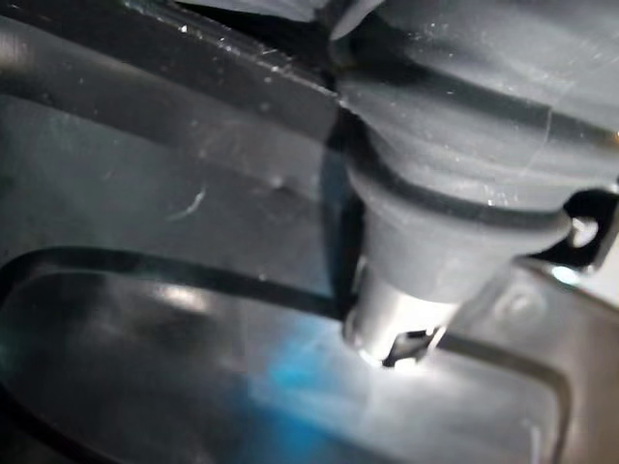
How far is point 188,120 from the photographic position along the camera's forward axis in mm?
131

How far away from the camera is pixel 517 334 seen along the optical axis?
17.6 centimetres

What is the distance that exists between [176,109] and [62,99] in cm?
5.1

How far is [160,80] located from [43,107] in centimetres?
4.9

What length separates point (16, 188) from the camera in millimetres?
148

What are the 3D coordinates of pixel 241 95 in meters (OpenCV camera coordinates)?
(-0.029, -0.055, 0.111)

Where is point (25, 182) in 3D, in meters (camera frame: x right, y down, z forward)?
(-0.149, -0.030, 0.149)

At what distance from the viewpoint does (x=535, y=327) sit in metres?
0.174

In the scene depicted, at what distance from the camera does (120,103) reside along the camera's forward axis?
0.148m

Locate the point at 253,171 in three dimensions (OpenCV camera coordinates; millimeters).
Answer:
(-27, -29, 122)

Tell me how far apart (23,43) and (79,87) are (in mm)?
26

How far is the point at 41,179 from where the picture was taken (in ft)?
0.493

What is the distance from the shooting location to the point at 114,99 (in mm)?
148

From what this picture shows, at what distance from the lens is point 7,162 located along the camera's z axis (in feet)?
0.457

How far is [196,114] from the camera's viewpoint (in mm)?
124
